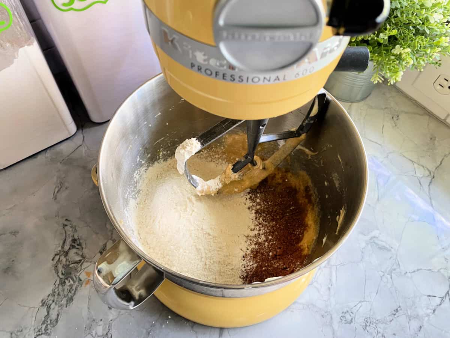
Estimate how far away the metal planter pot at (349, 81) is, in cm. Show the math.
Edges: (324, 85), (375, 85)
Real size: about 11.3 cm
Apparent size = 375 - 324 = 51 px
Focal length: about 350 px
Distance from the camera = focal length * real size / apparent size = 350 * 11.3 / 51 = 77.5 cm
